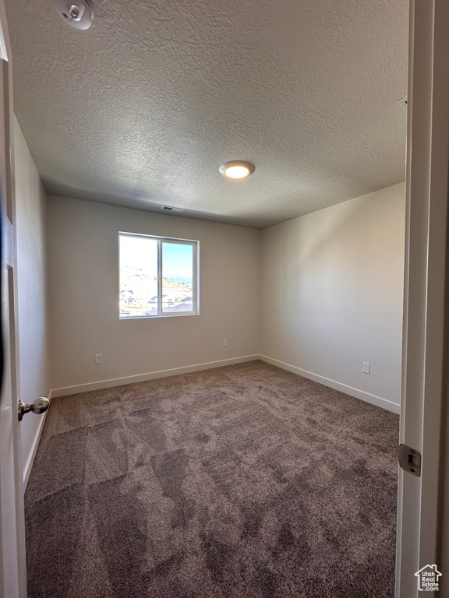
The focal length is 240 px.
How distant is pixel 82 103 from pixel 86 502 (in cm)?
249

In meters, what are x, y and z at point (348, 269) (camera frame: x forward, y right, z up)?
(3.18, 1.61, 0.39)

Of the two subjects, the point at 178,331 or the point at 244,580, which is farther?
the point at 178,331

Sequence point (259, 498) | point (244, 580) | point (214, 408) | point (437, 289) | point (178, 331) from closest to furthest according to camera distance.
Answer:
point (437, 289), point (244, 580), point (259, 498), point (214, 408), point (178, 331)

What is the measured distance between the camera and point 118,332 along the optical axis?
3424mm

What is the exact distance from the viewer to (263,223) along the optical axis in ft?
13.8

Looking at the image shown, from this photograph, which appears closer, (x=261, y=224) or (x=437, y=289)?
(x=437, y=289)

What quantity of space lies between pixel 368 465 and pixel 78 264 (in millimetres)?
3673

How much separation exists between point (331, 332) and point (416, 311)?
311 cm

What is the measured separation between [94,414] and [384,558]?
2.60 meters

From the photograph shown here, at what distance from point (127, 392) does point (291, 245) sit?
325cm

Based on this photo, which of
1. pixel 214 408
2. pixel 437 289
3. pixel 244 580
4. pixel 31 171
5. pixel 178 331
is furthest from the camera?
pixel 178 331

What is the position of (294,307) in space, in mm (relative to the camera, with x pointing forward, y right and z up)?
(3975, 1133, -146)

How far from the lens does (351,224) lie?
314 centimetres

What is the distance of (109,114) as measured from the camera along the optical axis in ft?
5.22

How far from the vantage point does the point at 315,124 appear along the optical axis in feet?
5.54

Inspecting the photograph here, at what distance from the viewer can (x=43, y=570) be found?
3.83ft

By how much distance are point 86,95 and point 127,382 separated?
3.18 meters

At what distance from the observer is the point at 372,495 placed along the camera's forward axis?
1.60m

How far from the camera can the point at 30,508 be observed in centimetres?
149

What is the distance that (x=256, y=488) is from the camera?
1.66 meters

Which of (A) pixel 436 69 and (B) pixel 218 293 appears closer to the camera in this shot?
(A) pixel 436 69

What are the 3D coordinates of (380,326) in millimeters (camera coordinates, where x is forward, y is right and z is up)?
(2855, 1823, -323)
